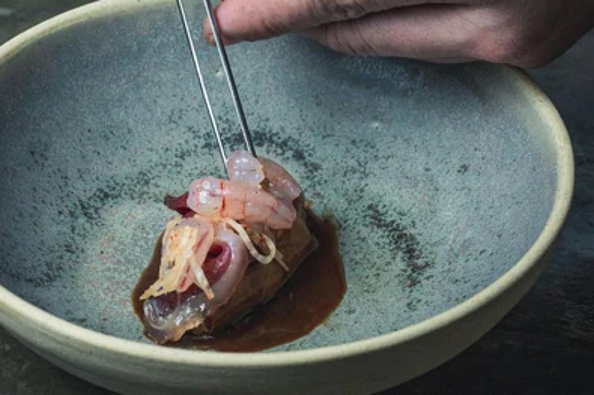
| camera range to the raw shrimp at (239, 203) (millimetres) | 567 |
| range to the bowl rim (millimetres) | 482 |
| the raw shrimp at (239, 203) physical width (millimetres) | 12 |
| the raw shrimp at (239, 203) ↔ the bowl rim at (209, 356) distance (millimetres) | 95 |
